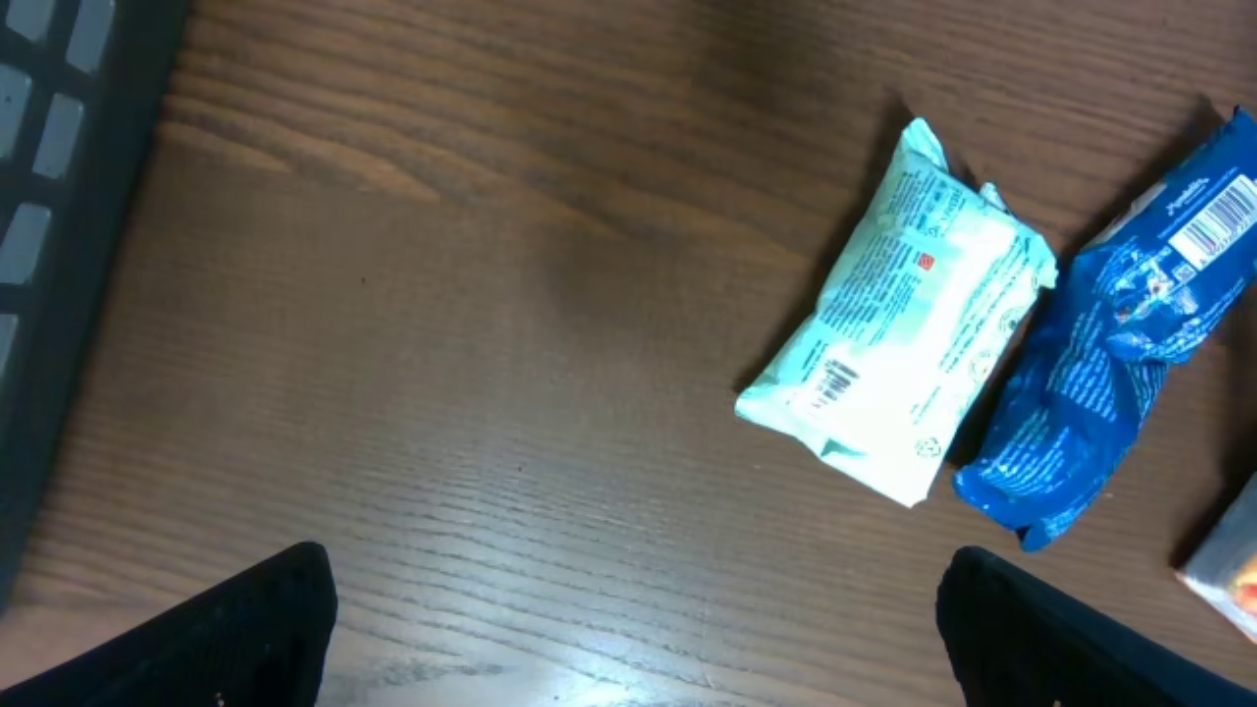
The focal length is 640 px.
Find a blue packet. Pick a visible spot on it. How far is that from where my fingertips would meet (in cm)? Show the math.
Where the fingertips would meet: pixel (626, 581), depth ≈ 9.5 cm
Blue packet: pixel (1159, 277), depth ≈ 24.3 cm
Ahead = object depth − fingertip depth = 24.3 − 9.5 = 14.8 cm
Right of the fingertips ≈ 20.4 cm
Down from the fingertips ≈ -6.4 cm
Straight-line distance = √(ahead² + right² + down²) = √(14.8² + 20.4² + (-6.4)²) = 26.0 cm
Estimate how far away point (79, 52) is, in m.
0.201
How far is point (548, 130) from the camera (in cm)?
26.2
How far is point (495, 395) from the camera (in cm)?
26.0
